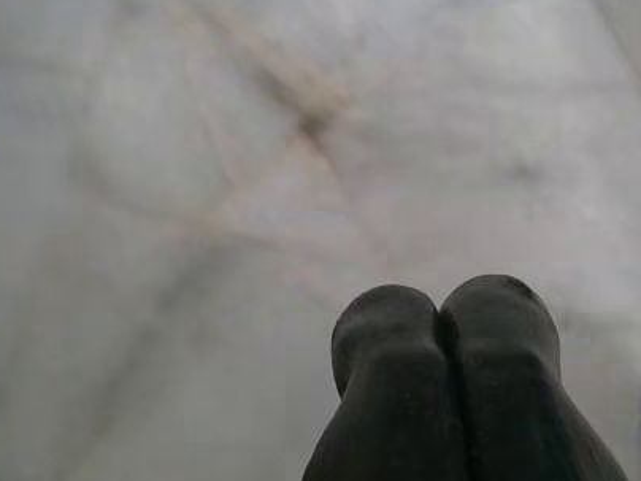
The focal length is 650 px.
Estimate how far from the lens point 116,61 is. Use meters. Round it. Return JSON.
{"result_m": 0.65}
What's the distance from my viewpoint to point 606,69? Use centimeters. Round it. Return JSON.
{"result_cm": 63}
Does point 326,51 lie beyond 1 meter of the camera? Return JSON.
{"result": false}
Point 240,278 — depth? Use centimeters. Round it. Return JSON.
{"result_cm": 62}
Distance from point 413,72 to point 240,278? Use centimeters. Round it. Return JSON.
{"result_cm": 26}
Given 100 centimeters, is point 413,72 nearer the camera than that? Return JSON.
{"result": true}
